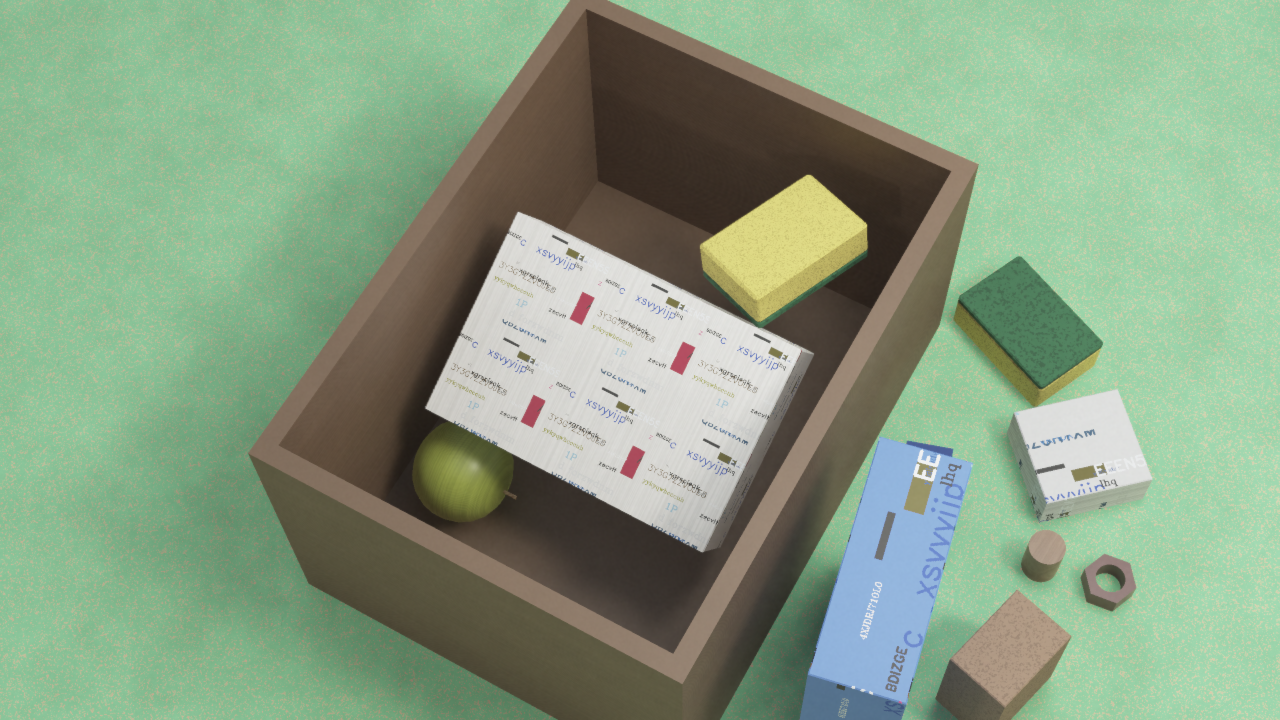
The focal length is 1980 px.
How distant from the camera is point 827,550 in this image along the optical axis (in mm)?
1398

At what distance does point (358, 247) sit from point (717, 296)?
0.915ft

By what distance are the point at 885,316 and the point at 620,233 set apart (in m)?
0.337

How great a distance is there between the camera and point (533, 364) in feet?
4.322

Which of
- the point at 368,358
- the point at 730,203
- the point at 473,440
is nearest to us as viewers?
the point at 368,358

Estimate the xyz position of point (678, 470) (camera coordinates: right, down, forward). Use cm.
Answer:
(2.5, 7.2, 129.2)

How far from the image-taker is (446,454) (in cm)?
135.6

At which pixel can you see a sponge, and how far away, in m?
(1027, 331), 1.436 m

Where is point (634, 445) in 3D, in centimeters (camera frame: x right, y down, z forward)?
(-0.4, 5.6, 129.9)

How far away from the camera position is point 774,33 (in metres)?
1.606

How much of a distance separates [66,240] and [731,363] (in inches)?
22.25

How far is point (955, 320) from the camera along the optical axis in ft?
4.843

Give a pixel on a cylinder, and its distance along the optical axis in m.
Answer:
[1043, 555], 1.357 m

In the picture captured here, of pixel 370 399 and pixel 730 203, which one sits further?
pixel 730 203

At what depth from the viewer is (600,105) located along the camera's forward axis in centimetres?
144.4

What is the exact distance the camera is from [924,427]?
4.728 feet

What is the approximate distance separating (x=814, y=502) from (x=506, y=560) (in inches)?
9.40

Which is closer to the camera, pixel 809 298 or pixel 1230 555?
pixel 1230 555

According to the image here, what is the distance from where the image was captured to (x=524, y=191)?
139.8cm
